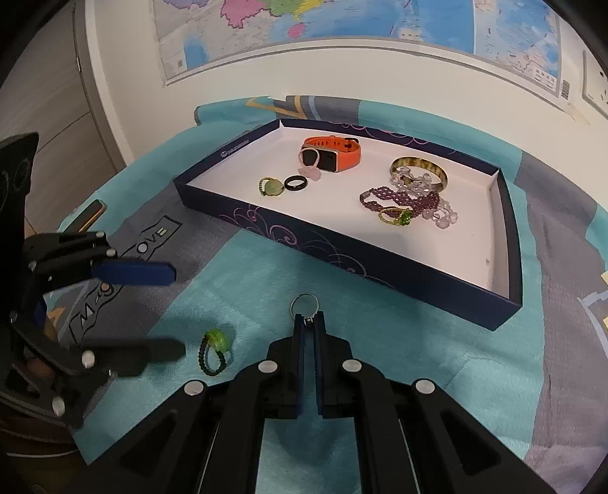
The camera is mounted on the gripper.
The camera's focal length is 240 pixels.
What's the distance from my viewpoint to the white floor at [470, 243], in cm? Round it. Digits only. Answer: 15
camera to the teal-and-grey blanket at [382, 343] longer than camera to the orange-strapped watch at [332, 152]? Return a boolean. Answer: false
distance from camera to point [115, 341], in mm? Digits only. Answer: 73
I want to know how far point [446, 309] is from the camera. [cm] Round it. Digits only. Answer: 12
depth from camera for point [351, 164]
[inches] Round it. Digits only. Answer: 9
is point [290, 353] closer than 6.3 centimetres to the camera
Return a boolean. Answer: false
